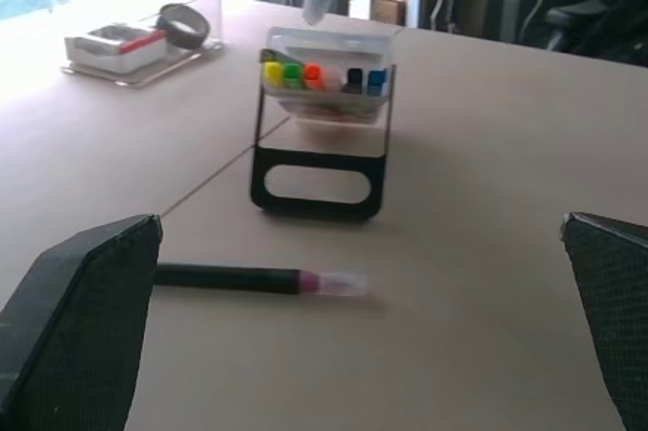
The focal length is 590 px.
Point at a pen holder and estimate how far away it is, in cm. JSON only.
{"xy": [364, 116], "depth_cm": 34.1}
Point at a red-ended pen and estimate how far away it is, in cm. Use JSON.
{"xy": [280, 282], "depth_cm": 28.4}
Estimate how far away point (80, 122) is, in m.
0.43
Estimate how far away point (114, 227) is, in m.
0.09
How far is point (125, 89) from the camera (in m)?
0.49
